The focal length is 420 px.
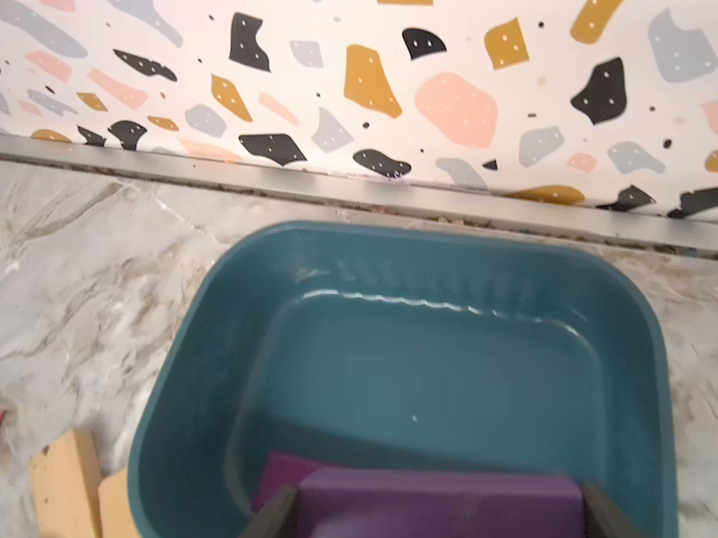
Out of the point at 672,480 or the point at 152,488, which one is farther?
the point at 152,488

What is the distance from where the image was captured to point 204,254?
14.10 inches

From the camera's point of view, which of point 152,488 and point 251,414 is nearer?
point 152,488

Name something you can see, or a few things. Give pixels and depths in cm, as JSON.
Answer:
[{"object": "storage bin", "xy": [183, 412], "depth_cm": 25.1}]

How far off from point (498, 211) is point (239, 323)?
0.202 meters

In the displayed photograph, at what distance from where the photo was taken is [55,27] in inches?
13.95

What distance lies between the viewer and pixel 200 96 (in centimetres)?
36.3

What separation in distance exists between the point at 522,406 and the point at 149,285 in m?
0.285

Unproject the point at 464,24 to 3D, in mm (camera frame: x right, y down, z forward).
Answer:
(60, -128, 230)

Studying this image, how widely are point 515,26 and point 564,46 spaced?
0.029 m

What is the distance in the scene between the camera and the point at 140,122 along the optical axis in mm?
423

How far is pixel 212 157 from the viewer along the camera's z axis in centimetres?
43.2

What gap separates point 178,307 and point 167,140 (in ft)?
0.554

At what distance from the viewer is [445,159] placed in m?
0.323

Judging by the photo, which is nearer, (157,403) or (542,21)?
(542,21)

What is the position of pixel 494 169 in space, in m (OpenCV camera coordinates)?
(0.105, -0.072, 0.312)

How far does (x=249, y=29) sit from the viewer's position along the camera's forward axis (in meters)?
0.291

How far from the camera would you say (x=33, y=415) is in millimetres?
336
